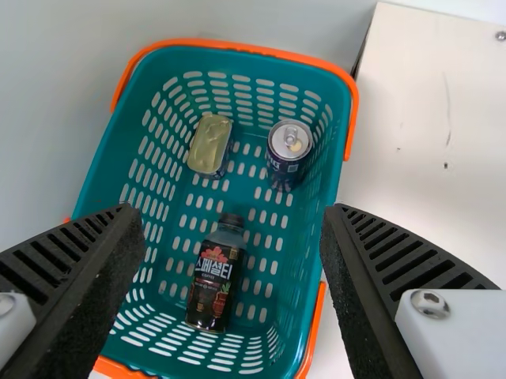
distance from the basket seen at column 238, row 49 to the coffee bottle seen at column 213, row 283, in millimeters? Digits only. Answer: 304
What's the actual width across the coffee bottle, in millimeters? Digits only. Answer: 61
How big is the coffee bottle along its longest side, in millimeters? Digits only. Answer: 158
